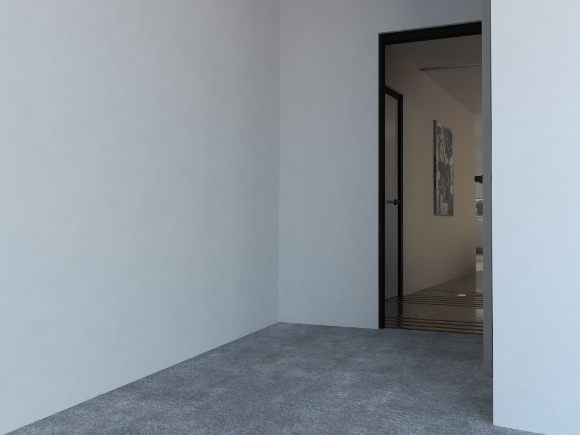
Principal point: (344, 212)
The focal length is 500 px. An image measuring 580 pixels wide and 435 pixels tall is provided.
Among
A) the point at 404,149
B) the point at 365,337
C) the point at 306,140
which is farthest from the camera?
the point at 404,149

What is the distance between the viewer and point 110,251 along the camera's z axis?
217 cm

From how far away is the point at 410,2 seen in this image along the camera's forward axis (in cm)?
347

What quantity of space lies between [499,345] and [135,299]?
1618mm

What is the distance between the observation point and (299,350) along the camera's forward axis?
9.47 feet

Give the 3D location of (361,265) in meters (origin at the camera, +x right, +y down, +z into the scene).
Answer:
(0.12, 0.38, 3.53)

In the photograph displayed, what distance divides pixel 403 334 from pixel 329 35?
2196 mm

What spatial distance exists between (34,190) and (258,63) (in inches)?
77.3

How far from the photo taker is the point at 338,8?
3.64 metres

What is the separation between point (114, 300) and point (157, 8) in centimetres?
143

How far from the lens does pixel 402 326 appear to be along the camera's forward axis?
3579 millimetres

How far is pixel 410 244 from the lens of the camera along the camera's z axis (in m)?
5.34

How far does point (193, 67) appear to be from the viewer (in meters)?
2.75

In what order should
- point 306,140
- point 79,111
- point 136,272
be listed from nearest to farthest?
1. point 79,111
2. point 136,272
3. point 306,140

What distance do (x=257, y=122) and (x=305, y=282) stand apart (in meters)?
1.20

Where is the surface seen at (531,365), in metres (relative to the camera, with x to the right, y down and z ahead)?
(0.66, 0.54, 1.76)

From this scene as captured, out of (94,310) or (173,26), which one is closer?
(94,310)

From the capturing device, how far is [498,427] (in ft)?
5.88

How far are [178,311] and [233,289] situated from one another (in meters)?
0.54

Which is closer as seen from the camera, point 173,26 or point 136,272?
point 136,272

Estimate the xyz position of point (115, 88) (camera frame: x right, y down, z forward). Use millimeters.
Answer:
(-1016, -551, 2207)

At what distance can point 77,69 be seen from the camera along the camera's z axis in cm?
202

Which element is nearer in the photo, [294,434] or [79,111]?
[294,434]
